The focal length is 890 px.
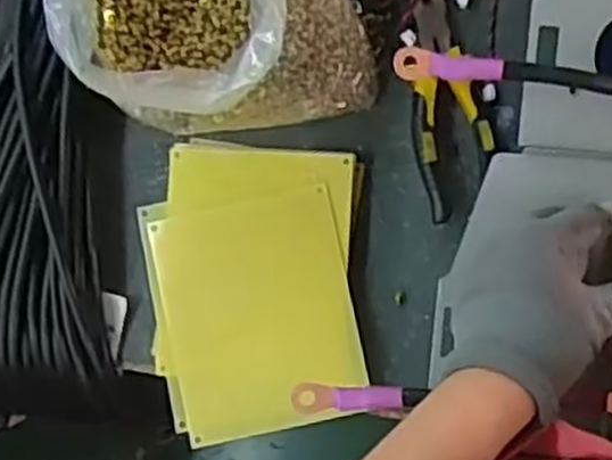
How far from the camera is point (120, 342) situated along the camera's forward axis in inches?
24.77

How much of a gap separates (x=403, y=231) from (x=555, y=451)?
8.37 inches

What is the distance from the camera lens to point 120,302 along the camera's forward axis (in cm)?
62.7

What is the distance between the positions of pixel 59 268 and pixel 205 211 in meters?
0.102

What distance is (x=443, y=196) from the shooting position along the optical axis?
58.7cm

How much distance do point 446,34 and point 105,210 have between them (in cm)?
26.0

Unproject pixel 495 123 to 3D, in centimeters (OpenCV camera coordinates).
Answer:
(12.8, -7.1, 59.0)

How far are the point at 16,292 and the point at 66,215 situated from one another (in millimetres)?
71

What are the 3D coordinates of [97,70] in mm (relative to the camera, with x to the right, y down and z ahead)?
(-112, -87, 505)

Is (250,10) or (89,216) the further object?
(89,216)

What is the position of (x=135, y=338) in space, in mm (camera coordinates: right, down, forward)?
(-117, 76, 637)

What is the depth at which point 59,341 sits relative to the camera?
63.5 centimetres

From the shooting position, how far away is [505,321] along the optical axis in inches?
16.68

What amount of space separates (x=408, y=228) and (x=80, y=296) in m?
0.223

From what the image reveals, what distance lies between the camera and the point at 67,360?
0.640m

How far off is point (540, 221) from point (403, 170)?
0.167 metres

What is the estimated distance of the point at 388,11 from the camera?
0.610 metres

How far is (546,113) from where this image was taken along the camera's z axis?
50.8 centimetres

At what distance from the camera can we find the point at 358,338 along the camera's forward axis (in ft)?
1.927
